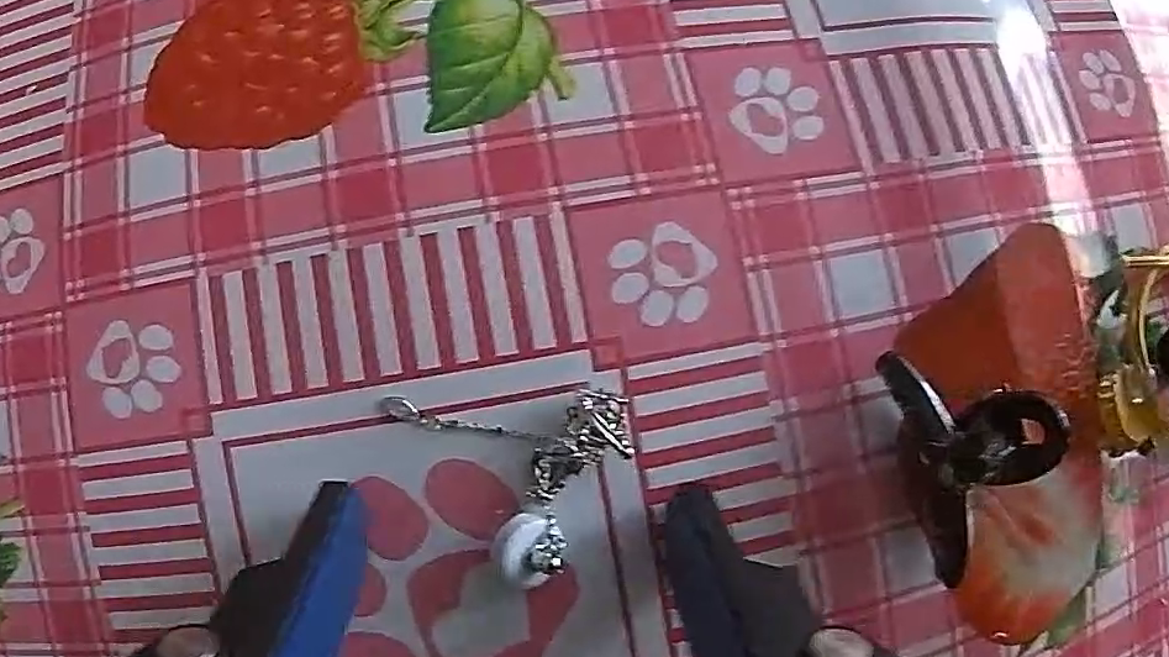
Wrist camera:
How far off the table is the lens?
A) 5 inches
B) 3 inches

A

